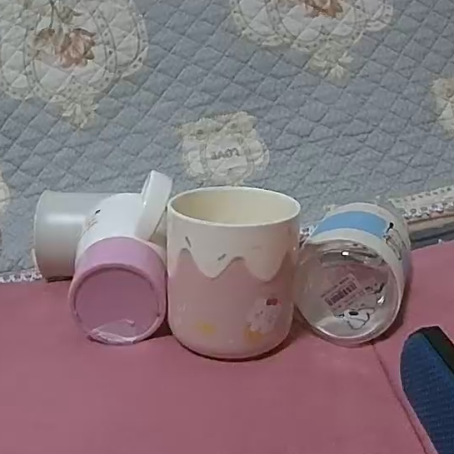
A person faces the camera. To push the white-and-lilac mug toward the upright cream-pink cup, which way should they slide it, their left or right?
Left.
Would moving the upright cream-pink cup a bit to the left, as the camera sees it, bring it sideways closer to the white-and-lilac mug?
Yes.
